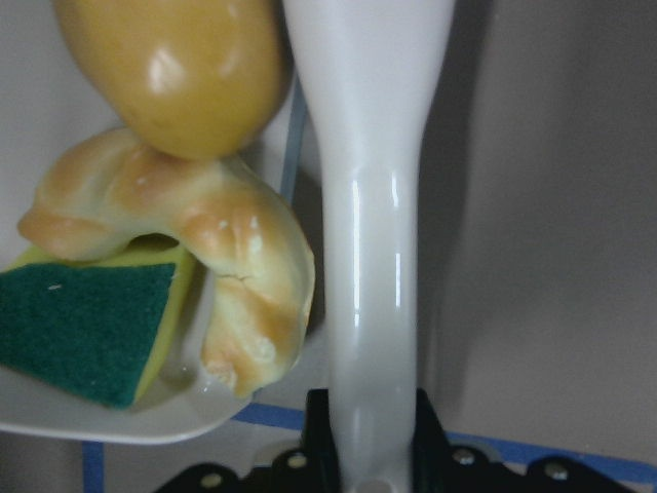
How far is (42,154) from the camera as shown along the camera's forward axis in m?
0.17

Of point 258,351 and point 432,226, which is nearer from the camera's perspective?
point 258,351

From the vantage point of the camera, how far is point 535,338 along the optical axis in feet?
0.59

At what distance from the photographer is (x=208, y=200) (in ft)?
0.46

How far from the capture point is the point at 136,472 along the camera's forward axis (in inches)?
8.28

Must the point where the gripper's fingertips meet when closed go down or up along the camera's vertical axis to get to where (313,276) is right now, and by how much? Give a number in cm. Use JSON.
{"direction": "up", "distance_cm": 4.8}

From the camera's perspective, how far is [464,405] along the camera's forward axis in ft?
0.62

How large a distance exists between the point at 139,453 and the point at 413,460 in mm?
134

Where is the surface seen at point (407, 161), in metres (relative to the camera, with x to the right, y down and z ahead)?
(0.019, -0.021, 0.117)

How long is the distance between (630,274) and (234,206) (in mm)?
141

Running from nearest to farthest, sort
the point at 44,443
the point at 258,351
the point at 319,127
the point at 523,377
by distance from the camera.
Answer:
the point at 319,127 < the point at 258,351 < the point at 523,377 < the point at 44,443

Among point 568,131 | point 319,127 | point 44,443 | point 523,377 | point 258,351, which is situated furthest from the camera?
point 44,443

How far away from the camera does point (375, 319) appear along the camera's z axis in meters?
0.12

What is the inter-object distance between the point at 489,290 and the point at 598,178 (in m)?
0.05

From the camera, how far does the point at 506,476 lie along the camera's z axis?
0.356ft

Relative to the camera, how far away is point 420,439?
0.13 m

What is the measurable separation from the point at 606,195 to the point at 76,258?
0.584 ft

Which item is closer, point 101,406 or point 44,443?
point 101,406

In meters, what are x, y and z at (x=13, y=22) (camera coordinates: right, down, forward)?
(-0.110, -0.078, 0.164)

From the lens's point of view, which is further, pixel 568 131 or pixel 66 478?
pixel 66 478

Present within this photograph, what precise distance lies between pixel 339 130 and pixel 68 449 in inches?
7.56

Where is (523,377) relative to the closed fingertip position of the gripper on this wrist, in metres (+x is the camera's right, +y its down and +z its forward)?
(0.063, -0.007, 0.024)

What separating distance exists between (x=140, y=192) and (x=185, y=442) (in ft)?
0.38

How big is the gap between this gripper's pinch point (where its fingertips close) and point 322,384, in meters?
0.04

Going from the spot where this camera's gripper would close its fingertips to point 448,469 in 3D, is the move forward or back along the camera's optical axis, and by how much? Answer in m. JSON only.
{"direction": "back", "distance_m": 0.052}

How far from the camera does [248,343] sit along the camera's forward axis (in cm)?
14.0

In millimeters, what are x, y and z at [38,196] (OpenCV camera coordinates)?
(-93, -16, 151)
